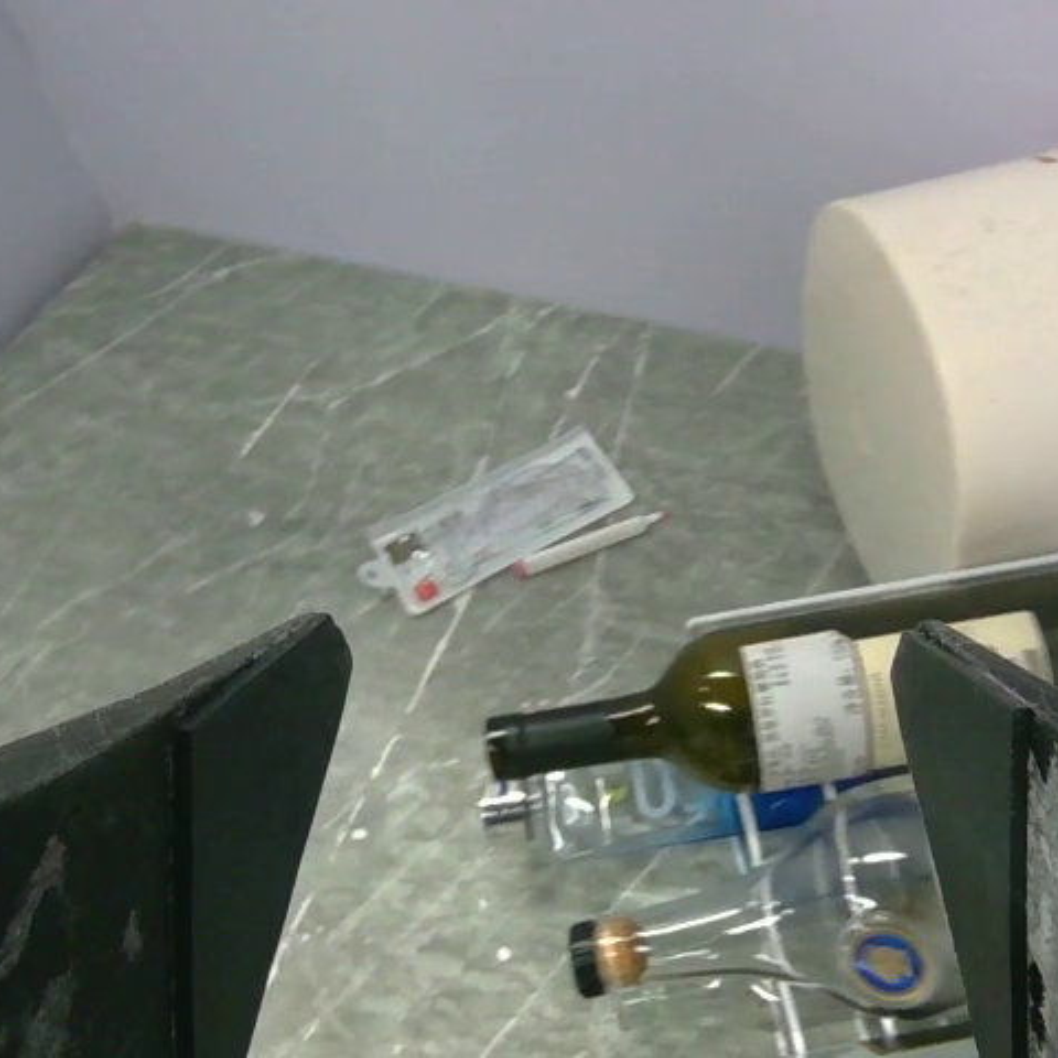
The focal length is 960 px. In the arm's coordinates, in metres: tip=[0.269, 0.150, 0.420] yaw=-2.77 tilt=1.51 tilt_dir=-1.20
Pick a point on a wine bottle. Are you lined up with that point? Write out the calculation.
Wine bottle: at (770, 704)
Where the gripper would land if lowered vertically: (691, 1052)
Offset right in the picture ≈ 0.040 m
Offset up in the picture ≈ 0.102 m
Picture right, in the arm's axes = (cos(yaw), sin(yaw)) = (cos(-2.77), sin(-2.77)) = (-0.932, -0.363)
Picture up, in the arm's axes = (-sin(yaw), cos(yaw)) = (0.363, -0.932)
Move = offset right × picture right + offset up × picture up = 0.040 × (-0.932, -0.363) + 0.102 × (0.363, -0.932) = (0.000, -0.110) m
New position = tip + move = (0.269, 0.150) + (0.000, -0.110) = (0.269, 0.040) m
Length of the move = √(0.000² + (-0.110)²) = 0.110 m
Lined up (within 0.02 m)? 0.110 ≥ 0.02, so no
